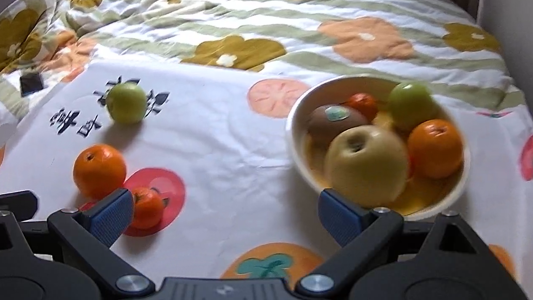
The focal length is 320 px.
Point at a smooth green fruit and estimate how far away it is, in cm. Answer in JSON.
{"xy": [126, 99], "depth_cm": 35.9}
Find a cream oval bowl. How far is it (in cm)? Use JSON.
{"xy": [332, 91], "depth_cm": 34.5}
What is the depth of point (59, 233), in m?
0.074
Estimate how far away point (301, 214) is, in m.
0.264
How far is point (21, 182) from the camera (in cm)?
32.7
